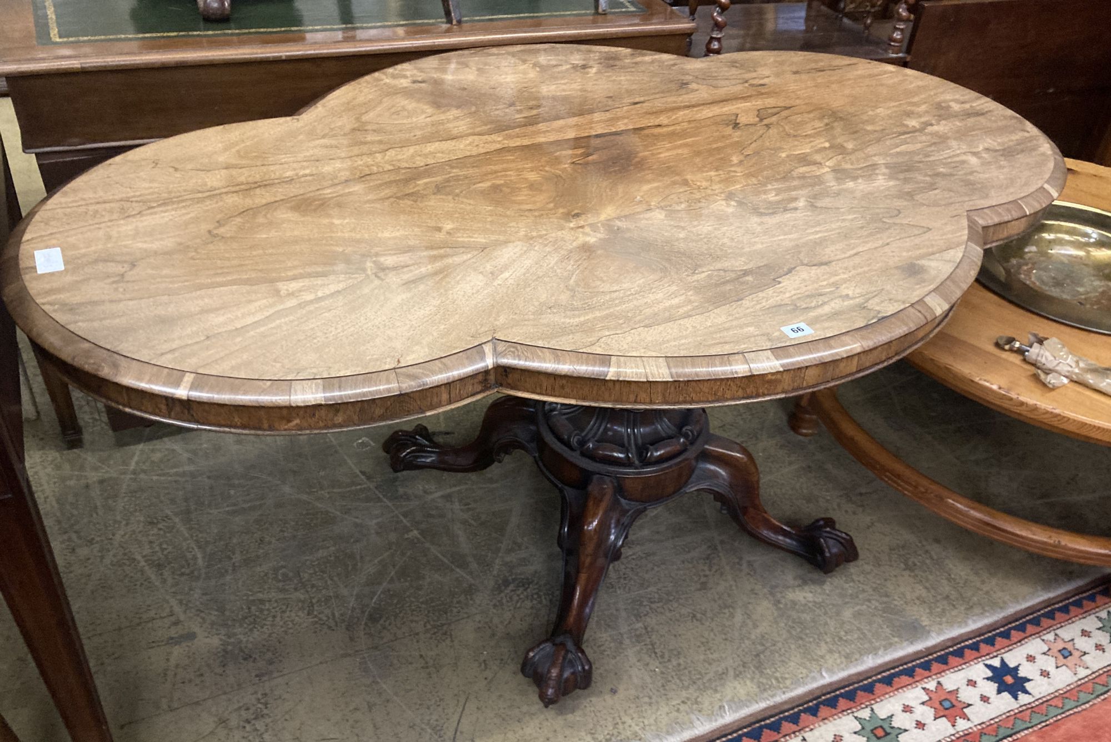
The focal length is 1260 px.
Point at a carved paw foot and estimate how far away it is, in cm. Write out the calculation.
Location: (556, 667)
Edges: (521, 667), (590, 667)
Size in the image = 590 − 521 = 69 px
True size ≈ 9.5 cm
Depth = focal length × true size ÷ size in the image = 1260 × 9.5 ÷ 69 = 173.5 cm
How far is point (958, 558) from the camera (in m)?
2.00
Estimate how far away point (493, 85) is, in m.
1.80
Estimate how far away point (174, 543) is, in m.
1.96
